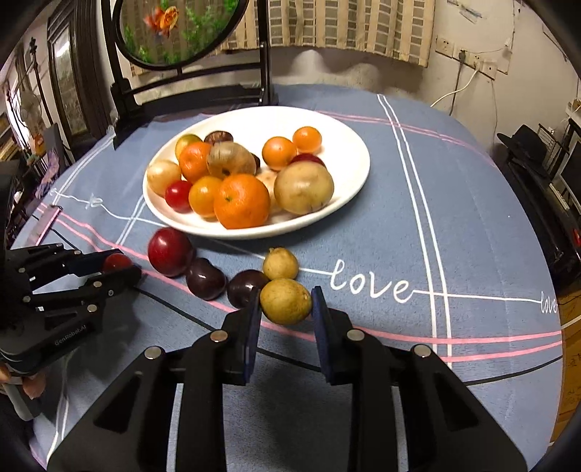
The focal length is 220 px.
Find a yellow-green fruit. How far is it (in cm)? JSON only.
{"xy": [285, 302], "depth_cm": 10.7}
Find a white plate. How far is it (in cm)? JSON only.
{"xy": [344, 153], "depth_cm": 24.3}
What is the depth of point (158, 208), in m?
0.181
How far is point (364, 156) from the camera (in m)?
0.216
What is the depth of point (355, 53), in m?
0.660
